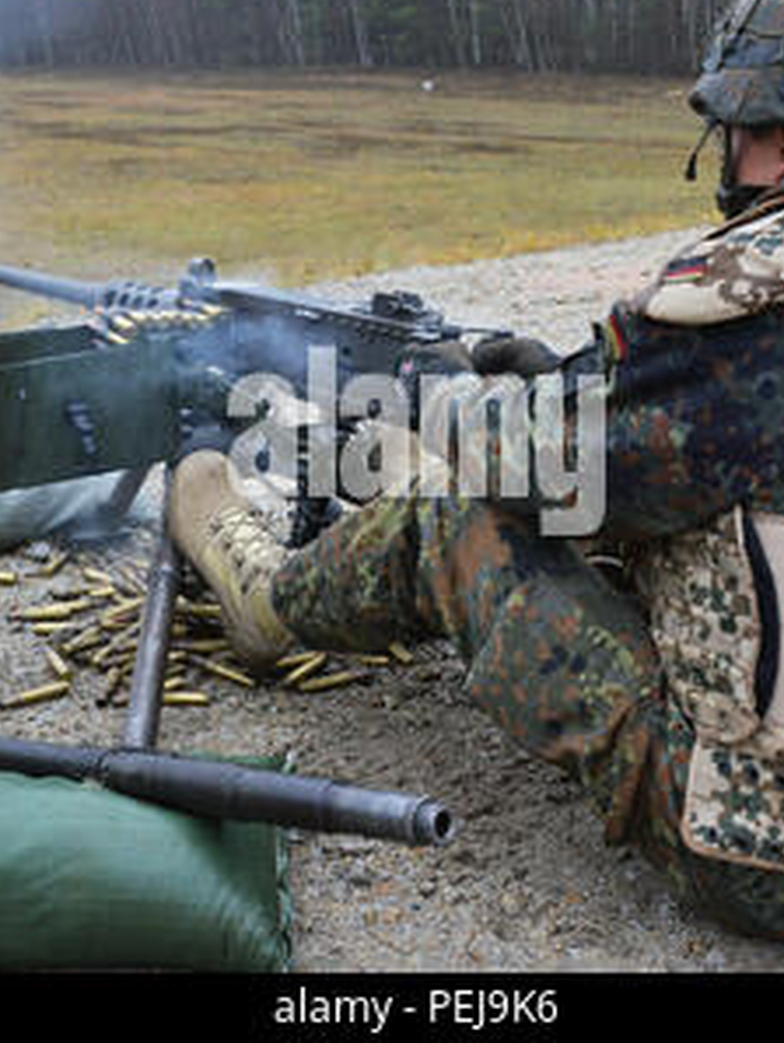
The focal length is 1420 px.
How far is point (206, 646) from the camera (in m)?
4.145
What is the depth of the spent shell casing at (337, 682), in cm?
395.1
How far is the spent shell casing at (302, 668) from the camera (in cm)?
398.7
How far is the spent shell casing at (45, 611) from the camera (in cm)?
442.6
